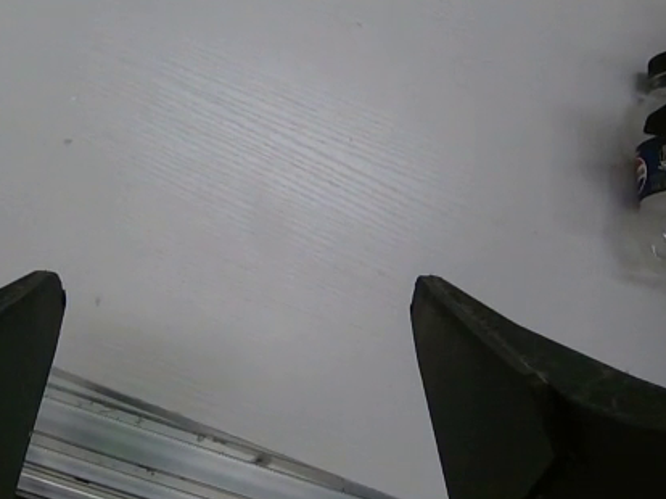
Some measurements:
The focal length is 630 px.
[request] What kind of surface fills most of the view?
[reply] A pale, whitish tabletop
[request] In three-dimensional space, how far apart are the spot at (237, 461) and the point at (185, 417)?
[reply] approx. 4.3cm
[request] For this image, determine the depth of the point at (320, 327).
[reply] approx. 42.0cm
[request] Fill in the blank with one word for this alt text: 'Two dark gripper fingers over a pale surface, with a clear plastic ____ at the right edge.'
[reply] Bottle
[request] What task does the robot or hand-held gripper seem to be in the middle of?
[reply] Possibly reaching for an item
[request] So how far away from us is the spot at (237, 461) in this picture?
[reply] approx. 40.3cm
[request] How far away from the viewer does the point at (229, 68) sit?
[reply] approx. 42.0cm
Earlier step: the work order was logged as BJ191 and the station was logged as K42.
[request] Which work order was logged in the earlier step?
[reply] The work order was logged as BJ191.
